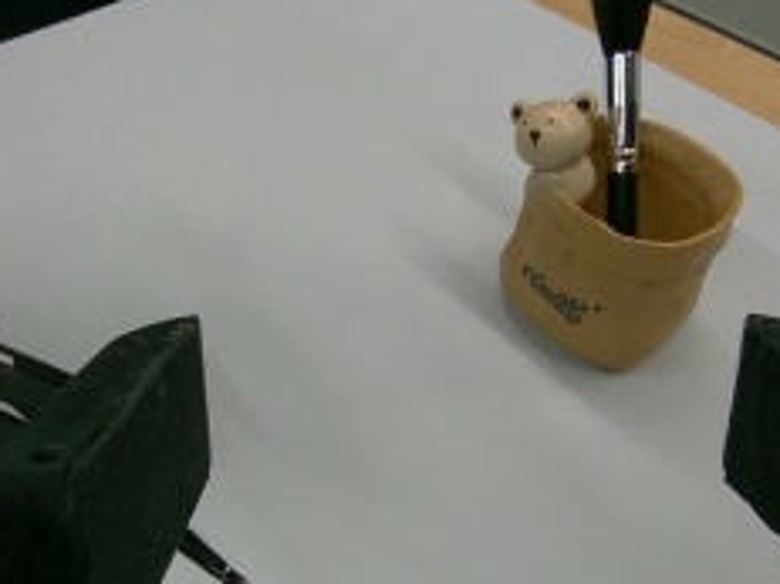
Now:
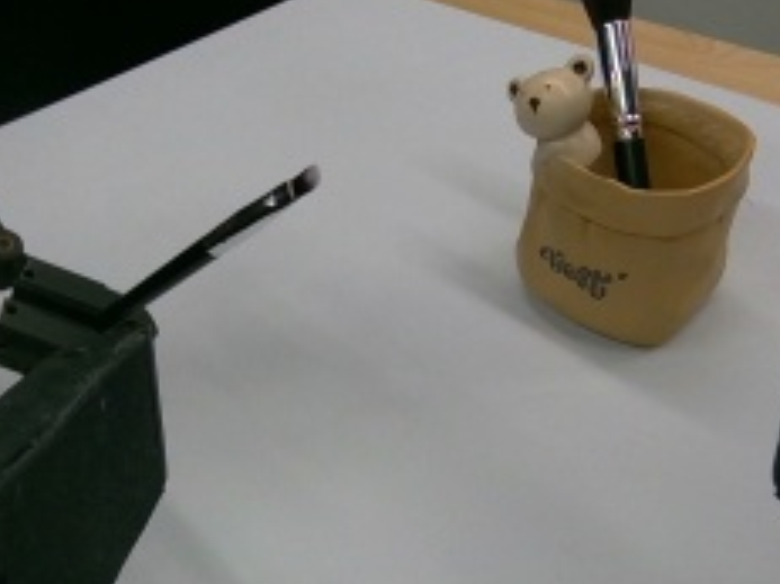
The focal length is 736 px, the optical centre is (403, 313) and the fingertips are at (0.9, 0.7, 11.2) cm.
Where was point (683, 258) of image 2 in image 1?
[657, 300]
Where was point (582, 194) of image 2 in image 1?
[569, 227]
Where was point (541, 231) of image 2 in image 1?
[526, 251]
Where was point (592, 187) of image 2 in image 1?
[579, 223]
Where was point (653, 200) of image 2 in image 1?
[635, 248]
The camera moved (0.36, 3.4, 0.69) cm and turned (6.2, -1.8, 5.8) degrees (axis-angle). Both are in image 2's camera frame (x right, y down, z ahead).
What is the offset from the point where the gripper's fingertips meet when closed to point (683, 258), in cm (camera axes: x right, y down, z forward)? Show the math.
Same point in image 1: (657, 300)
Lens distortion: small
With the camera's turn undone = (657, 300) rotated by (-6.2, 1.8, -5.8) degrees = (685, 353)
Parallax in y = 353 - 258 = 95 px
Pixels from centre = 353 - 313 = 40 px
Depth = (focal length * move down - pixels from centre * move ahead) / parallax = (736 * 3.4 - 40 * 0.69) / 95 = (2502.4 - 27.6) / 95 = 2474.8 / 95 = 26.1 cm
Right of the camera = (x - centre x) * depth / focal length = (683 - 403) * 26.1 / 736 = 9.9 cm
Down from the camera = (y - centre y) * depth / focal length = (258 - 313) * 26.1 / 736 = -2.0 cm
From the fingertips = (right, down, depth) - fingertips = (9.9, -2.0, 26.1) - (0.9, 0.7, 11.2) = (9.0, -2.7, 14.9) cm
Between the fingers? no
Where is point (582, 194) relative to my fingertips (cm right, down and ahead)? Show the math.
Same point in image 1: (569, 227)
Lens distortion: small
With the camera's turn undone = (569, 227) rotated by (-6.2, 1.8, -5.8) degrees = (586, 289)
Parallax in y = 289 - 194 = 95 px
Pixels from centre = 289 - 313 = -24 px
Depth = (focal length * move down - pixels from centre * move ahead) / parallax = (736 * 3.4 - (-24) * 0.69) / 95 = (2502.4 - (-16.56)) / 95 = 2518.96 / 95 = 26.5 cm
Right of the camera = (x - centre x) * depth / focal length = (582 - 403) * 26.5 / 736 = 6.4 cm
Down from the camera = (y - centre y) * depth / focal length = (194 - 313) * 26.5 / 736 = -4.3 cm
From the fingertips = (right, down, depth) - fingertips = (6.4, -4.3, 26.5) - (0.9, 0.7, 11.2) = (5.5, -5.0, 15.3) cm
Between the fingers? no
